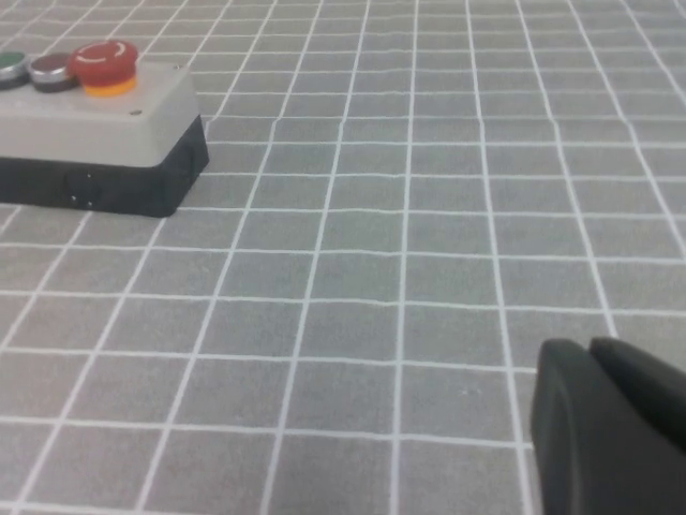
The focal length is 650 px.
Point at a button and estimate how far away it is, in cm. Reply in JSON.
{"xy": [103, 64], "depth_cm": 35.4}
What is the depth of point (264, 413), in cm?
27.7
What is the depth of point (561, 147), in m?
0.423
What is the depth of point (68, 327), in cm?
32.4
